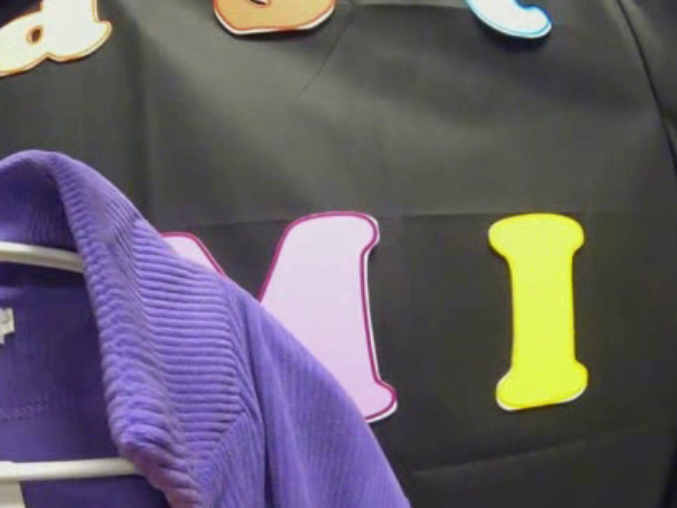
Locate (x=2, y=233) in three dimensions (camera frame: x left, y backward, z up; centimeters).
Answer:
(12.2, -16.0, 1.2)

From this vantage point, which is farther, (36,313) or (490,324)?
(490,324)

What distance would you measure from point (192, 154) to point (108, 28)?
30.5 cm

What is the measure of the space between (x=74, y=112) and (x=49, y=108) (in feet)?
0.148

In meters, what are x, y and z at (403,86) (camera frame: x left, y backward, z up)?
(-0.109, -0.724, 0.278)

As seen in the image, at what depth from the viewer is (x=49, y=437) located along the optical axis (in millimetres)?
152

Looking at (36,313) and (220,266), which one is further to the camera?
(220,266)

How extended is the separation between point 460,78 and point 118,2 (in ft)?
1.833

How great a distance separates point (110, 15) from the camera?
0.698 meters

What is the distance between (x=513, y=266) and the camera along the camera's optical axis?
68.7 centimetres

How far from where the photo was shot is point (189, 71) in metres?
0.689

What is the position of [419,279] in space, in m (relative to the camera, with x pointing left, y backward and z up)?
(-0.107, -0.664, -0.036)

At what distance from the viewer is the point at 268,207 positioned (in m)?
0.660

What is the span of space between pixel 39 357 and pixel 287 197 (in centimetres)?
52.2

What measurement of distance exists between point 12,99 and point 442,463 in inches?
34.17

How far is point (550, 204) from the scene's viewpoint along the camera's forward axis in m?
0.716

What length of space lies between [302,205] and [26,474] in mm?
554

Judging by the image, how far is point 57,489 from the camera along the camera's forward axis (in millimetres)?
146

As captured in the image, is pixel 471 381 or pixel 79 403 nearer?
pixel 79 403

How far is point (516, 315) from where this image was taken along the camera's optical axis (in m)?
0.675

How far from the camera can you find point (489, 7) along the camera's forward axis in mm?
779
